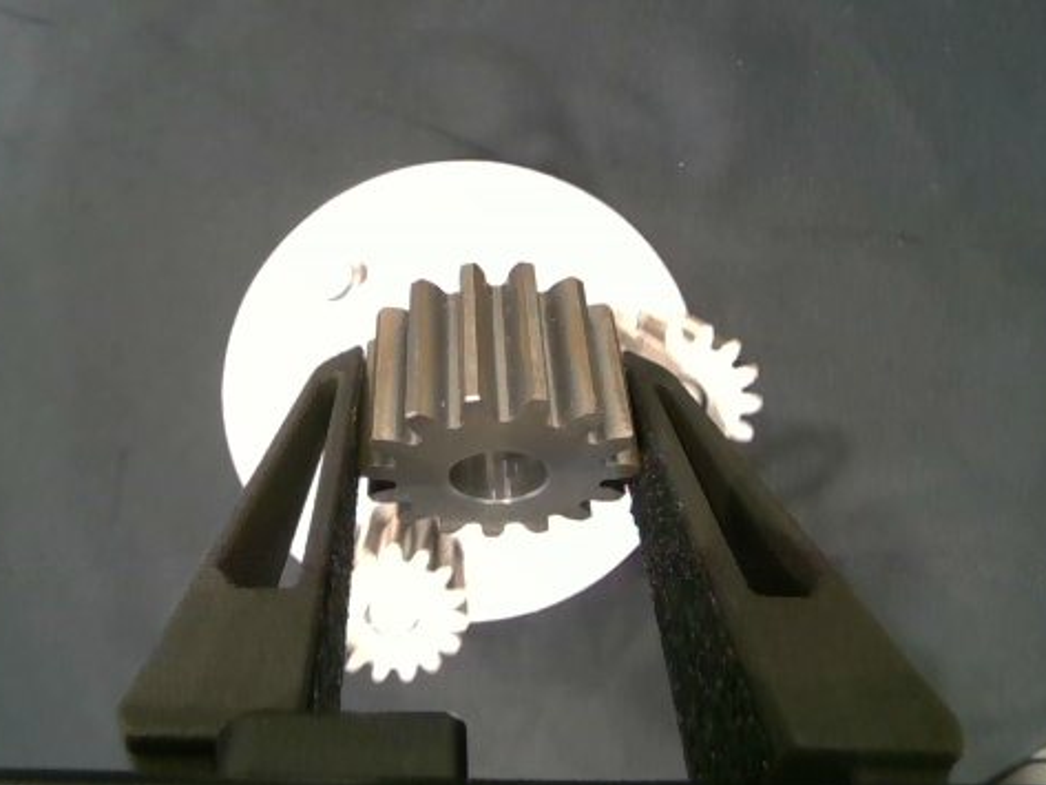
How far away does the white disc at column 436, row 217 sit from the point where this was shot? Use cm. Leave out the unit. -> 19.3
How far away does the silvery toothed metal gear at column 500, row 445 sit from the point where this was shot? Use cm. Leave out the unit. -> 10.6
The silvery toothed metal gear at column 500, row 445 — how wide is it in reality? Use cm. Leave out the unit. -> 3.8
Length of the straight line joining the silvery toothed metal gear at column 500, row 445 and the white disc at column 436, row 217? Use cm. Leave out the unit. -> 10.3
